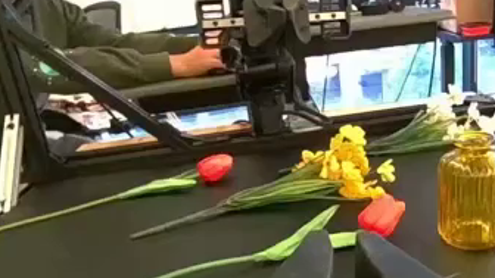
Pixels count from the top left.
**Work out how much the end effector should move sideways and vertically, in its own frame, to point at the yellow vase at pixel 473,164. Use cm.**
right 12.8 centimetres and down 8.2 centimetres

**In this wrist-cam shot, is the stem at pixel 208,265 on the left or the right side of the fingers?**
left

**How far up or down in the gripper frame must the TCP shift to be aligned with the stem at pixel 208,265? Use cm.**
down 18.2 centimetres

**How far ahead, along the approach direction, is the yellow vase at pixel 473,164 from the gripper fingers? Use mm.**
286 millimetres

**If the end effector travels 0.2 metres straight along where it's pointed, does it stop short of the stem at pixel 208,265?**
yes

